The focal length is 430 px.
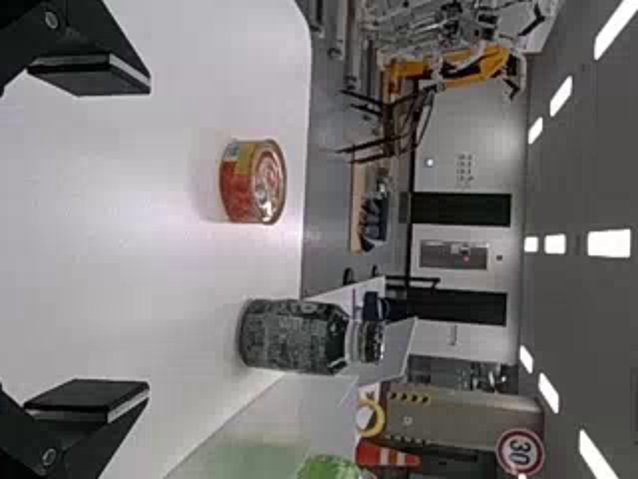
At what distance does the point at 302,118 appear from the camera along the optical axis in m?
0.551

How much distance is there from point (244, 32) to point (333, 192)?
348.6cm

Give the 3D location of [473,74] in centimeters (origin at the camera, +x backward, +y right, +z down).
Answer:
(-547.6, 202.1, -215.5)

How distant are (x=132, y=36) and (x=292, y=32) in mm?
283

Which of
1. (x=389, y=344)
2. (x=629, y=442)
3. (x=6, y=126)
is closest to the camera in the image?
(x=6, y=126)

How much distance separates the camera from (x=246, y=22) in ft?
1.309

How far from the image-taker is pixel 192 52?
32.1 cm

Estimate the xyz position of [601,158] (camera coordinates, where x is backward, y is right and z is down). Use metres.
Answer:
(-4.673, 3.226, -0.927)

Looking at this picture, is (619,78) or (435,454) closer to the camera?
(619,78)

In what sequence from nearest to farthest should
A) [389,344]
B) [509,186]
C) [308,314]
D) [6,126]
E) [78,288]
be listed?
[6,126], [78,288], [308,314], [389,344], [509,186]

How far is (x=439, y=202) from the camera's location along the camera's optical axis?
8.110 m

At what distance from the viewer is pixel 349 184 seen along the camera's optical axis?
14.420ft

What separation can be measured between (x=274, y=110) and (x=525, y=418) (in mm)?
7742

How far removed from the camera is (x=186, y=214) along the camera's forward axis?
1.062ft

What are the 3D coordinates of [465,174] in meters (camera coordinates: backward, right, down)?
(-7.994, 2.785, -1.232)

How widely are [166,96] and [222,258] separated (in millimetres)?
140

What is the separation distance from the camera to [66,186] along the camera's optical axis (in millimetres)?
225

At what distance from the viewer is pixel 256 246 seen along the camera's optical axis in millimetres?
440

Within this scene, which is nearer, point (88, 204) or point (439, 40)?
point (88, 204)

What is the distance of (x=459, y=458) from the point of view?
8801mm

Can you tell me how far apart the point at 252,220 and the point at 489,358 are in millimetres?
8616

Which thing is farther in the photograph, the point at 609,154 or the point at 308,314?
the point at 609,154

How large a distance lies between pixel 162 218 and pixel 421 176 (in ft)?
27.124
